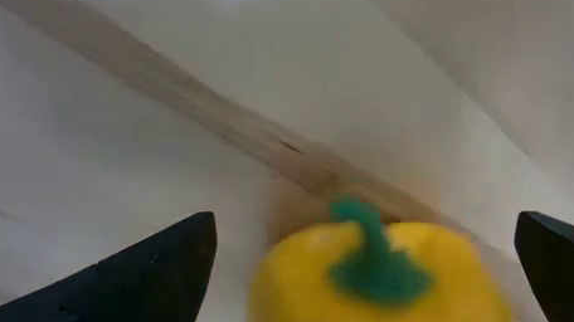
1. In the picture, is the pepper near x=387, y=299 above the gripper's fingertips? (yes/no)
No
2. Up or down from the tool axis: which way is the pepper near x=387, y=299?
Down
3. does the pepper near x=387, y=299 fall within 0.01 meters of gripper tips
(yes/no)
No
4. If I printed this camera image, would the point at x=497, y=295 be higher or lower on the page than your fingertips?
Lower
